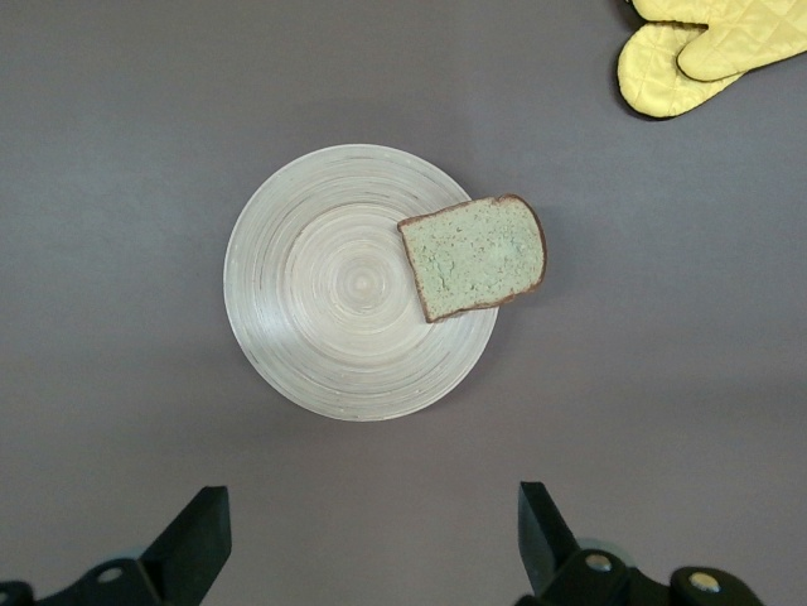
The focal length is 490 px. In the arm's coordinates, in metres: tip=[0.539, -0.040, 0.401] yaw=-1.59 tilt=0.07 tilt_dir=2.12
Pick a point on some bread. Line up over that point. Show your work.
Bread: at (477, 251)
Going straight down, the gripper lands at: (419, 318)
Error right in the image ≈ 0.062 m
Error up in the image ≈ 0.075 m
Image right, in the arm's axes = (cos(yaw), sin(yaw)) = (cos(-1.59), sin(-1.59)) = (-0.019, -1.000)
Image up, in the arm's axes = (-sin(yaw), cos(yaw)) = (1.000, -0.019)
Move = error right × image right + error up × image up = 0.062 × (-0.019, -1.000) + 0.075 × (1.000, -0.019) = (0.074, -0.063) m
Goal = tip + move = (0.539, -0.040) + (0.074, -0.063) = (0.613, -0.103) m
Length of the move = √(0.074² + (-0.063)²) = 0.097 m
Lined up to begin with (within 0.02 m)? 0.097 ≥ 0.02, so no
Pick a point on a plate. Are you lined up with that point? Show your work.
Plate: at (323, 303)
Going straight down, the gripper lands at: (419, 318)
Error right in the image ≈ -0.111 m
Error up in the image ≈ 0.019 m
Image right, in the arm's axes = (cos(yaw), sin(yaw)) = (cos(-1.59), sin(-1.59)) = (-0.019, -1.000)
Image up, in the arm's axes = (-sin(yaw), cos(yaw)) = (1.000, -0.019)
Move = error right × image right + error up × image up = -0.111 × (-0.019, -1.000) + 0.019 × (1.000, -0.019) = (0.021, 0.111) m
Goal = tip + move = (0.539, -0.040) + (0.021, 0.111) = (0.560, 0.071) m
Length of the move = √(0.021² + 0.111²) = 0.113 m
Lined up (within 0.02 m)? 0.113 ≥ 0.02, so no
